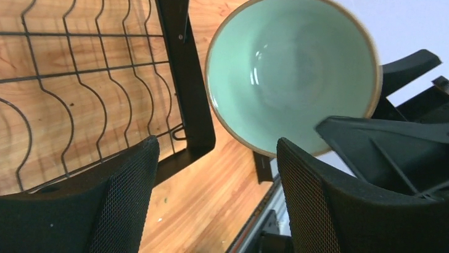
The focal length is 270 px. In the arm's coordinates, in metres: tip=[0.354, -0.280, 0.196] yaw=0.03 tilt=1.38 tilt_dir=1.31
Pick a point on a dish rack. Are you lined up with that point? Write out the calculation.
Dish rack: at (78, 81)
Going straight down, the gripper lands at: (52, 161)
Error right in the picture ~ 0.006 m
Error up in the picture ~ 0.084 m
Picture right, in the arm's axes = (cos(yaw), sin(yaw)) = (cos(0.03), sin(0.03)) = (1.000, 0.030)
Picture up, in the arm's axes = (-sin(yaw), cos(yaw)) = (-0.030, 1.000)
Move = error right * picture right + error up * picture up = 0.006 * (1.000, 0.030) + 0.084 * (-0.030, 1.000) = (0.003, 0.084) m
Target = tip + move = (0.354, -0.280) + (0.003, 0.084) = (0.357, -0.196) m
Distance to move = sqrt(0.003**2 + 0.084**2) = 0.084 m
Lined up (within 0.02 m)? 0.084 >= 0.02, so no
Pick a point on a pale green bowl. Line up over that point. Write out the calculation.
Pale green bowl: at (294, 73)
Going straight down, the gripper lands at: (52, 161)
Error right in the picture ~ 0.065 m
Error up in the picture ~ 0.062 m
Picture right, in the arm's axes = (cos(yaw), sin(yaw)) = (cos(0.03), sin(0.03)) = (1.000, 0.030)
Picture up, in the arm's axes = (-sin(yaw), cos(yaw)) = (-0.030, 1.000)
Move = error right * picture right + error up * picture up = 0.065 * (1.000, 0.030) + 0.062 * (-0.030, 1.000) = (0.063, 0.064) m
Target = tip + move = (0.354, -0.280) + (0.063, 0.064) = (0.417, -0.216) m
Distance to move = sqrt(0.063**2 + 0.064**2) = 0.090 m
Lined up before the move (within 0.02 m)? 0.090 >= 0.02, so no
